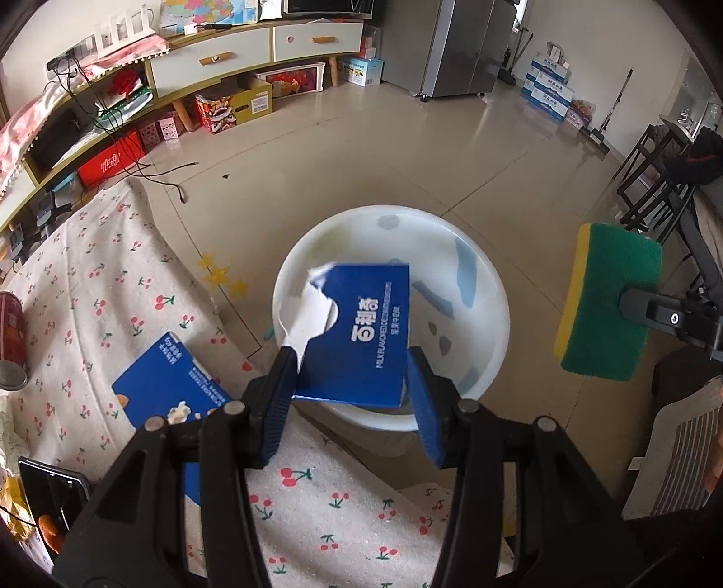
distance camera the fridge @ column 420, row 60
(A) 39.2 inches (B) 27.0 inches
(A)
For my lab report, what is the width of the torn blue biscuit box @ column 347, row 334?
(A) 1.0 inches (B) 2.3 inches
(B)
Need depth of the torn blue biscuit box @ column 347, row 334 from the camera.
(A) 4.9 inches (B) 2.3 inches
(A)
